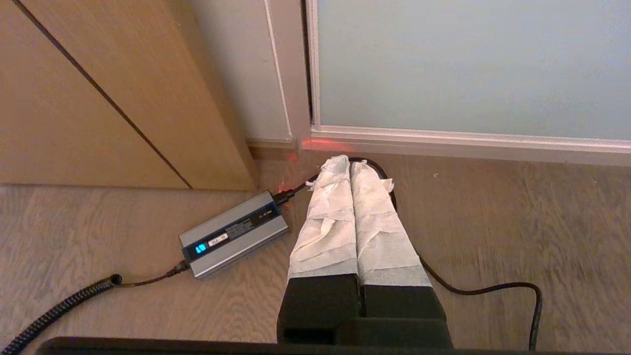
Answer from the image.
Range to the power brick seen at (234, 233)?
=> 0.678m.
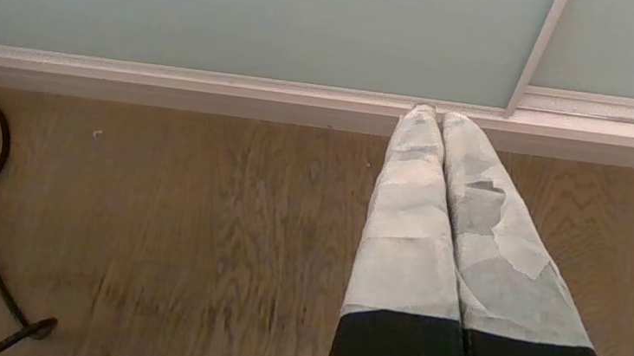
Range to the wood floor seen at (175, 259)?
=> 0.730m.
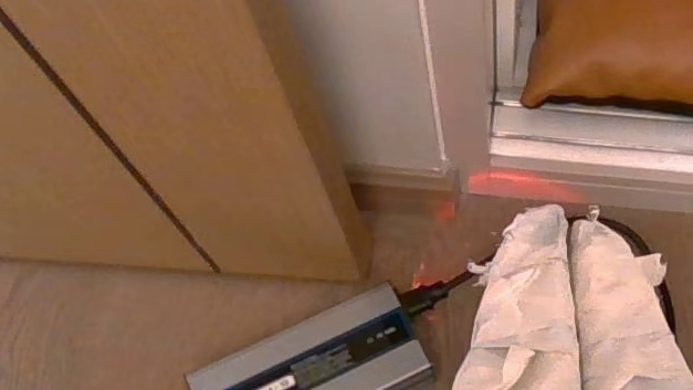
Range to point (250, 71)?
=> 0.495m.
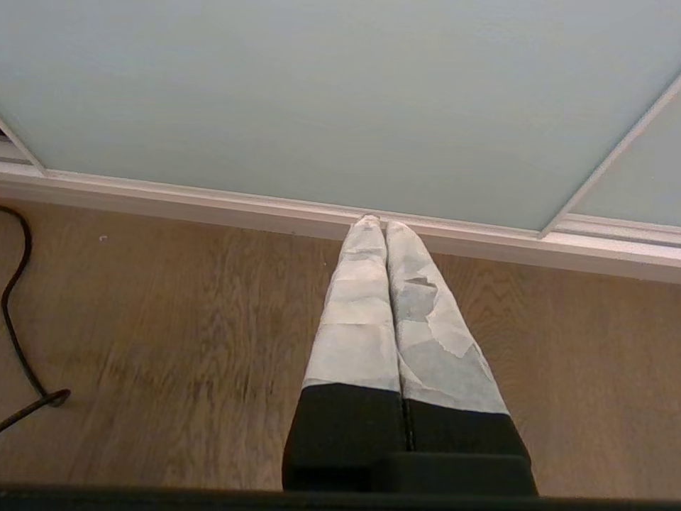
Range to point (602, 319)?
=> 0.753m.
